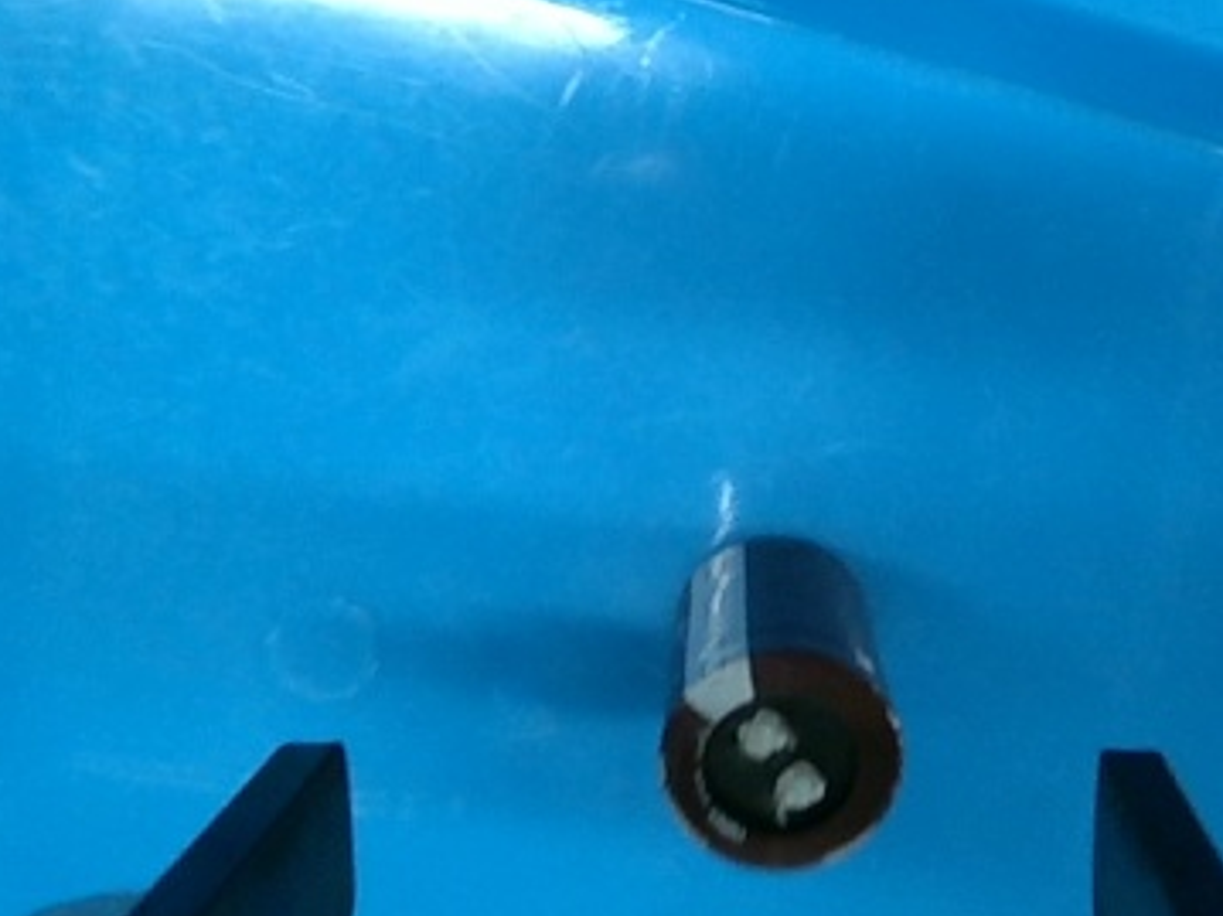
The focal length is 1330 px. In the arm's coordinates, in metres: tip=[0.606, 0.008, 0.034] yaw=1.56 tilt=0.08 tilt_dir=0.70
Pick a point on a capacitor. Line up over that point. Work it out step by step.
Capacitor: at (788, 696)
Going straight down, the gripper lands at: (721, 830)
Offset right in the picture: about 0.009 m
Offset up in the picture: about 0.018 m
Picture right, in the arm's axes = (cos(yaw), sin(yaw)) = (cos(1.56), sin(1.56)) = (0.011, 1.000)
Picture up, in the arm's axes = (-sin(yaw), cos(yaw)) = (-1.000, 0.011)
Move = offset right * picture right + offset up * picture up = 0.009 * (0.011, 1.000) + 0.018 * (-1.000, 0.011) = (-0.018, 0.009) m
Goal = tip + move = (0.606, 0.008) + (-0.018, 0.009) = (0.588, 0.017) m
Length of the move = sqrt((-0.018)^2 + 0.009^2) = 0.02012 m
Lined up before moving (within 0.02 m)? 0.02012 >= 0.02, so no
